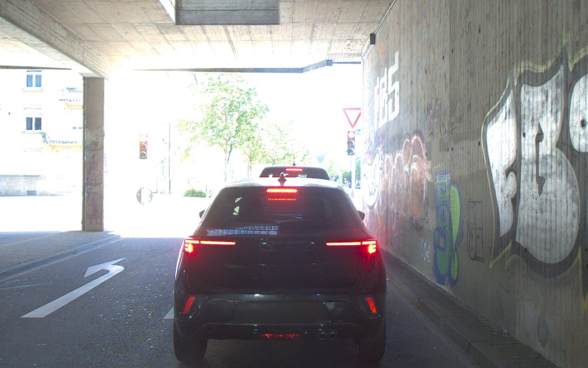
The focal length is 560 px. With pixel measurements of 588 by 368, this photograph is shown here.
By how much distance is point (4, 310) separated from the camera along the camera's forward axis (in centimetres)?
660

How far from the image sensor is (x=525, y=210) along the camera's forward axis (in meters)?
5.17

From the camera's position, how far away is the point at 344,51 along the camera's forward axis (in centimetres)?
1539

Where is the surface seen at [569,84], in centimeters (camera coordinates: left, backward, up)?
(-218, -439, 75)

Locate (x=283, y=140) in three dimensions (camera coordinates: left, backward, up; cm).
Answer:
(149, -7807, 567)

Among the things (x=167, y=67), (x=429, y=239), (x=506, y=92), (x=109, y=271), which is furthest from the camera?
(x=167, y=67)

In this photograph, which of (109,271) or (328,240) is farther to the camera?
(109,271)

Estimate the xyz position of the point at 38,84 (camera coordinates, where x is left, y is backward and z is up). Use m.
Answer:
(21.64, -48.17, 8.06)

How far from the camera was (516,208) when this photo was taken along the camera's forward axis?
17.8 feet

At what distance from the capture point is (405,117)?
10283 millimetres

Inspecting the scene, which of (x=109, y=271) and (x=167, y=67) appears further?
(x=167, y=67)

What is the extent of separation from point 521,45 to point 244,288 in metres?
3.38

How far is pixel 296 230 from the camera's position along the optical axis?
4387mm

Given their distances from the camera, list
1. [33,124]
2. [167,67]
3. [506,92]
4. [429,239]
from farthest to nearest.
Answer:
[33,124] > [167,67] > [429,239] > [506,92]

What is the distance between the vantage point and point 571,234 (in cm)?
433

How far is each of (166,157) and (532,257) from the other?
188 feet

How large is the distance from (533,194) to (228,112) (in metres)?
50.6

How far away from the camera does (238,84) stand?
54535mm

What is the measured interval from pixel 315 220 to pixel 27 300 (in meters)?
4.55

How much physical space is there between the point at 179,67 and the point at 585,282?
14.9 metres

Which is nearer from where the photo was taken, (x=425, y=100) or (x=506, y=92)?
(x=506, y=92)

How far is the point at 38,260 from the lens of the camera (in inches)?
399

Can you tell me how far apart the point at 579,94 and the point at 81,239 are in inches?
458
